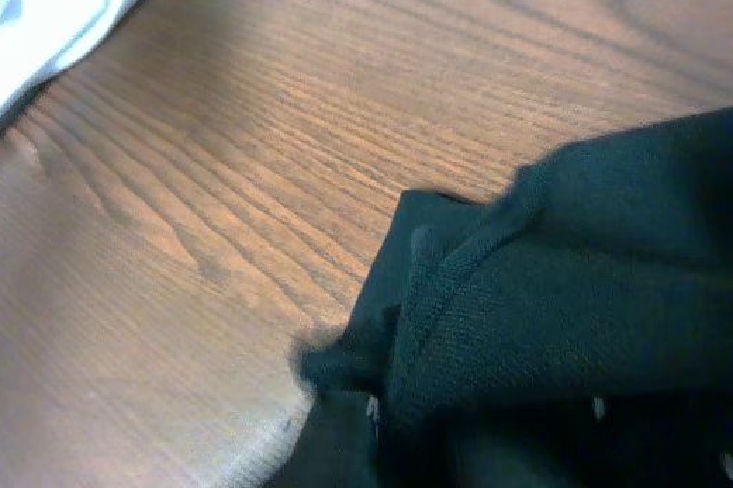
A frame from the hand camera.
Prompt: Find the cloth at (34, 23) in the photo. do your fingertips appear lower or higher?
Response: lower

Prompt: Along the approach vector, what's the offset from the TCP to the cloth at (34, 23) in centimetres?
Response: 29.1

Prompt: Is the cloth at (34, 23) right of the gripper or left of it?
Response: left

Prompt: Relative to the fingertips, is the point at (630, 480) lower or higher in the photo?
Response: lower

